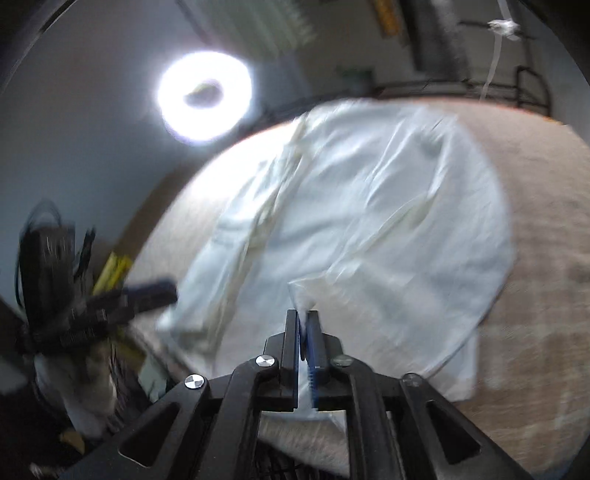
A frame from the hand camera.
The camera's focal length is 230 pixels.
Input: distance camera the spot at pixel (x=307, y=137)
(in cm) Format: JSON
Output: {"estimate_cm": 41.2}
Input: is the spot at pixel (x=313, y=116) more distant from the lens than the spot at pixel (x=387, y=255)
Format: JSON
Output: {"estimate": true}
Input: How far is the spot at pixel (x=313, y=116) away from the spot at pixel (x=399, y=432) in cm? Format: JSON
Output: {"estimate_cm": 56.2}
